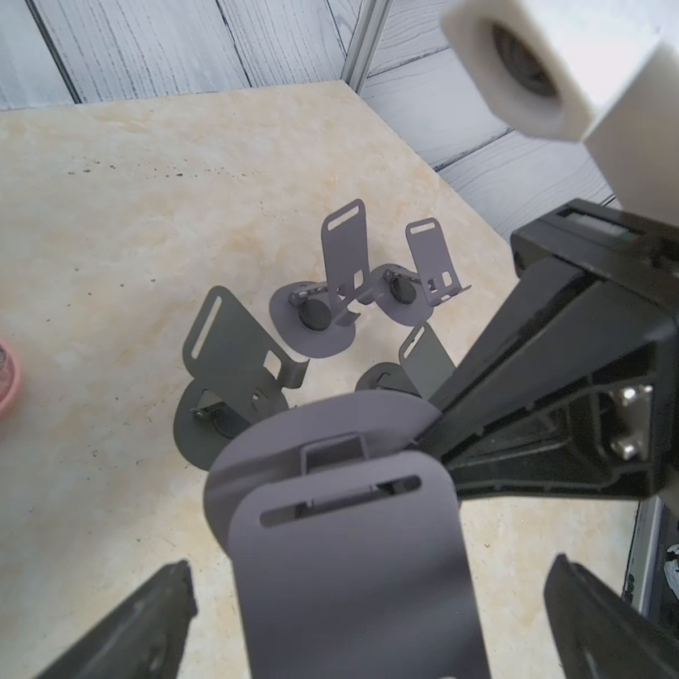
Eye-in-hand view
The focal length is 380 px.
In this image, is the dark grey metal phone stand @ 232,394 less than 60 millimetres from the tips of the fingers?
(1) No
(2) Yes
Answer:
(1) No
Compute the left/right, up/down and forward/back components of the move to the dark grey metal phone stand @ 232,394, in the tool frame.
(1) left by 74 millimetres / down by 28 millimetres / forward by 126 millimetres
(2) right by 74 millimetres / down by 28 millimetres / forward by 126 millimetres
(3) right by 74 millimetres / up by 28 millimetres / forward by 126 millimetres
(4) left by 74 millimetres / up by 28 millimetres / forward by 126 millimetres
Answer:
(1) left by 74 millimetres / down by 28 millimetres / forward by 126 millimetres
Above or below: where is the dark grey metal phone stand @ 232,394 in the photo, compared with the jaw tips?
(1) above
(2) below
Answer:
(1) above
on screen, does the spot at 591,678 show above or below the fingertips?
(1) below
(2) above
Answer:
(1) below
